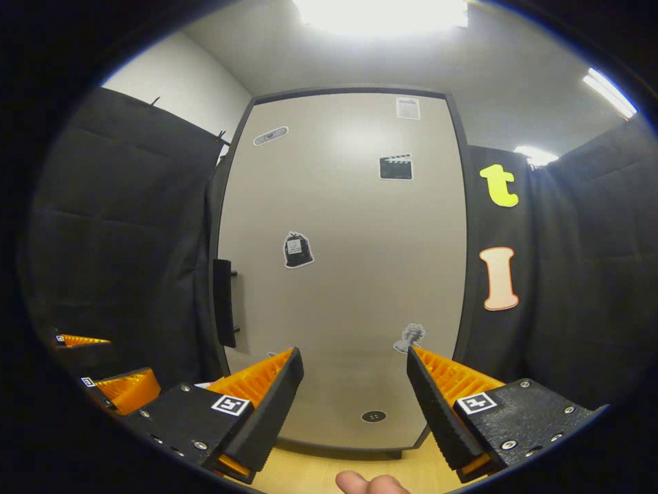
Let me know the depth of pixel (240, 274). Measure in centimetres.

31.4cm

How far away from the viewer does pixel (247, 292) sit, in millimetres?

310mm

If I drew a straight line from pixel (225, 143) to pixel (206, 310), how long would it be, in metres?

1.330m

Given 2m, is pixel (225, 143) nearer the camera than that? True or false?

true

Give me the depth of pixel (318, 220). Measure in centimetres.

29.1cm

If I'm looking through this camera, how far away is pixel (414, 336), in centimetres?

25.4cm

